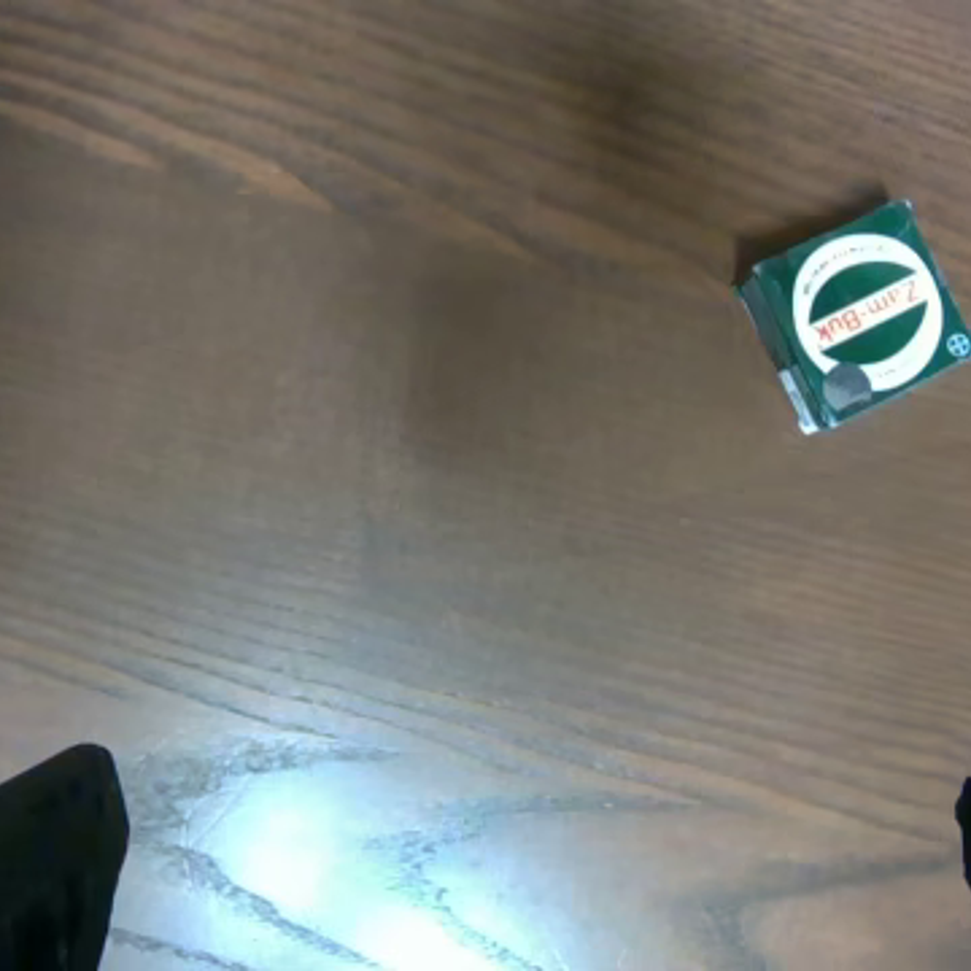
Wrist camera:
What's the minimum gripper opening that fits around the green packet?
Close to 65 mm.
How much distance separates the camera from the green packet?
It's roughly 306 mm from the lens.
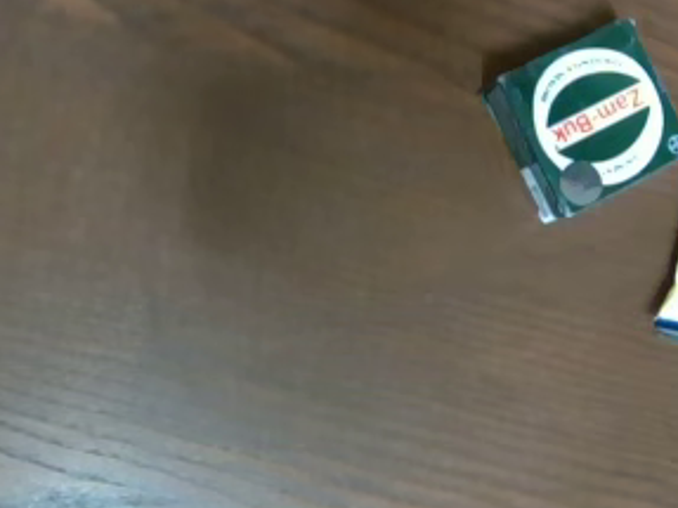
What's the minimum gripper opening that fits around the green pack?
Close to 66 mm.
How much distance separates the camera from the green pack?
It's roughly 304 mm from the lens.
